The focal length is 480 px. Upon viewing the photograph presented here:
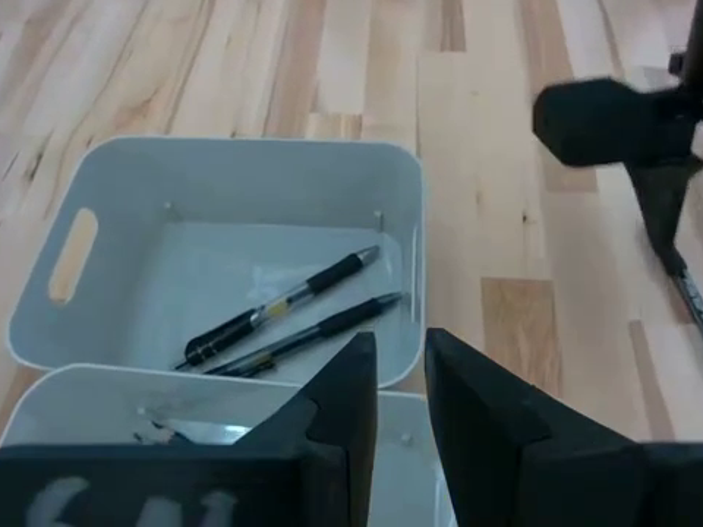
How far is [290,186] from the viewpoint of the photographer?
0.303 m

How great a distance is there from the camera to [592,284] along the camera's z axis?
1.015 ft

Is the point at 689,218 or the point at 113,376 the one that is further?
the point at 689,218

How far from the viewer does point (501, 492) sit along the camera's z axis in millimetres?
64

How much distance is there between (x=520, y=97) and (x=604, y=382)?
0.240m

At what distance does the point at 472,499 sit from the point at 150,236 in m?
0.303

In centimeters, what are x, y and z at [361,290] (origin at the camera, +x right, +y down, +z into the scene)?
(0.6, 1.8, 30.8)

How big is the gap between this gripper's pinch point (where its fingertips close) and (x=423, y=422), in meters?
0.130

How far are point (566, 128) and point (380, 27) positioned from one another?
0.292m

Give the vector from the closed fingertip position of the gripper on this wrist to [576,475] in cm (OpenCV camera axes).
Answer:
(1.1, 0.0, -6.4)

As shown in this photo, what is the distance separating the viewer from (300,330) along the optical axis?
0.296 metres

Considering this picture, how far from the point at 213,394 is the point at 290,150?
142 millimetres

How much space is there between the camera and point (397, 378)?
20.3 cm

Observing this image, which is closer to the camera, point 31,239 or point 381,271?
point 381,271

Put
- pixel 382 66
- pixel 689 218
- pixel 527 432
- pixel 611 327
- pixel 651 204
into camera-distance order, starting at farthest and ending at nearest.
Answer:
pixel 382 66 → pixel 689 218 → pixel 611 327 → pixel 651 204 → pixel 527 432

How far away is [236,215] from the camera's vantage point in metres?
0.330

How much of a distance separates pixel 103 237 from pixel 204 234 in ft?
0.223

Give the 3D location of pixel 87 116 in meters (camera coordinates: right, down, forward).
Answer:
(-0.225, -0.125, 0.404)

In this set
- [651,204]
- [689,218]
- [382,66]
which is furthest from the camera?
[382,66]

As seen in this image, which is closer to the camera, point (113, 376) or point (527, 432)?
point (527, 432)

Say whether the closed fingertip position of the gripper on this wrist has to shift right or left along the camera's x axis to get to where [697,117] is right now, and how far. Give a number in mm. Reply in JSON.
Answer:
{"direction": "right", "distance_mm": 149}

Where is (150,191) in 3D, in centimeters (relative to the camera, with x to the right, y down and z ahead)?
(-13.1, -4.7, 30.8)

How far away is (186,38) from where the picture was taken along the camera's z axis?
1.480ft

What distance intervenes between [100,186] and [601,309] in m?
0.317

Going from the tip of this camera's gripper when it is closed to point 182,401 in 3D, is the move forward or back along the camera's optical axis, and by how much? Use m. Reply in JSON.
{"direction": "forward", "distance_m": 0.123}

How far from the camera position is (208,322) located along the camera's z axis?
0.301m

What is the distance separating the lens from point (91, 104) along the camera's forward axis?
41.1 cm
